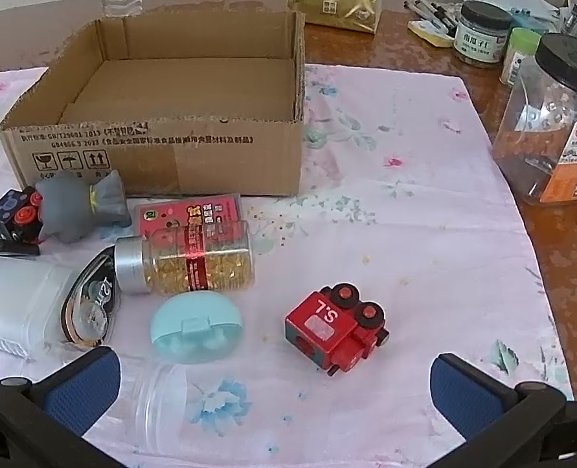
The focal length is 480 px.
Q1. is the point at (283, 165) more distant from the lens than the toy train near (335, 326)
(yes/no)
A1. Yes.

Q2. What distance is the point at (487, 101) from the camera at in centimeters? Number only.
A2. 54.0

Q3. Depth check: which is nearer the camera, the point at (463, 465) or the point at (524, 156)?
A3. point at (463, 465)

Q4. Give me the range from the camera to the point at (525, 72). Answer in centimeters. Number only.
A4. 38.2

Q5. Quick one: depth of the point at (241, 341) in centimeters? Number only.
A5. 31.1

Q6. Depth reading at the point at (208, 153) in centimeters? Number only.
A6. 36.1

